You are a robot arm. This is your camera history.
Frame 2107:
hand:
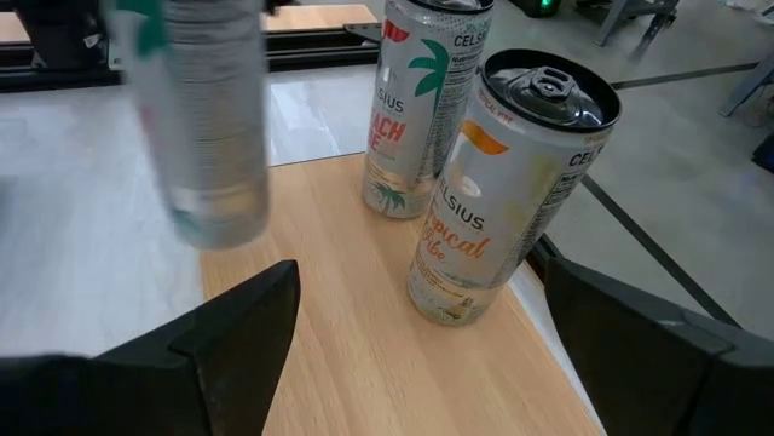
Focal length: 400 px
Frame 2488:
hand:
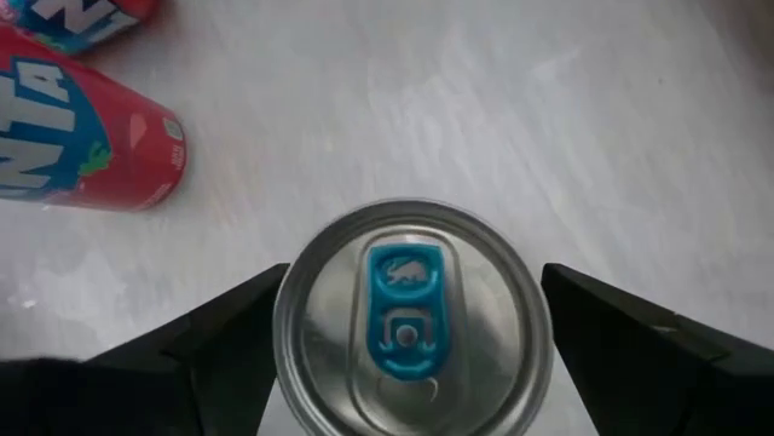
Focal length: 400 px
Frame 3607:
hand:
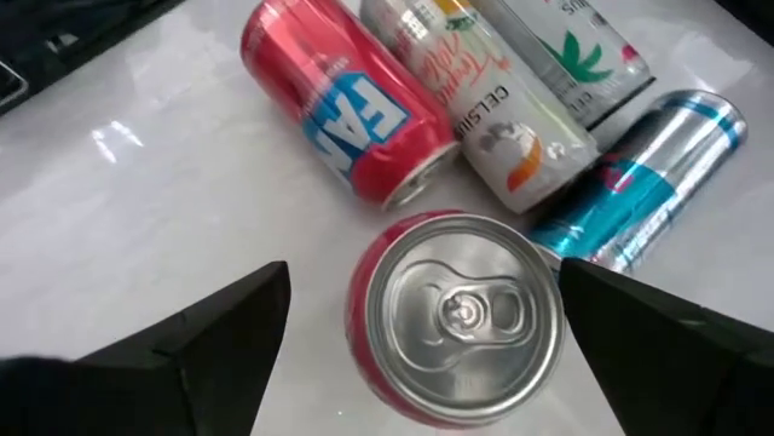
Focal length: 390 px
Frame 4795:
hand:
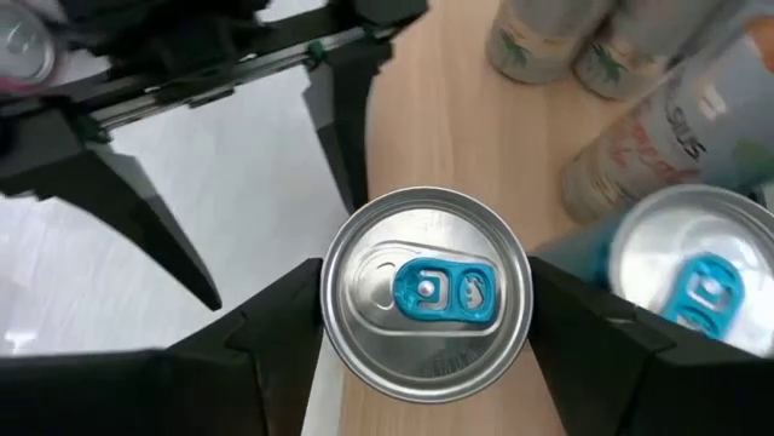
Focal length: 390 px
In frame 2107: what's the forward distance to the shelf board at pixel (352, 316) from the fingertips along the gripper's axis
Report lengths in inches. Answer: About 4.5 in, forward only.
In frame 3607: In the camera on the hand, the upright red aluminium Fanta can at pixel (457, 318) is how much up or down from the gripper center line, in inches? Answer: Shift 0.3 in down to line up.
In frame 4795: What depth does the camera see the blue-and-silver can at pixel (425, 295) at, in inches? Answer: The blue-and-silver can at pixel (425, 295) sits about 3.6 in away.
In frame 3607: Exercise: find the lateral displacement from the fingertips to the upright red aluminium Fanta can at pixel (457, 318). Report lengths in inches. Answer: 0.4 in right, approximately.
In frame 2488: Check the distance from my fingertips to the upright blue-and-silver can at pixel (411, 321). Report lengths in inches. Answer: The fingertips are 1.3 in from the upright blue-and-silver can at pixel (411, 321).
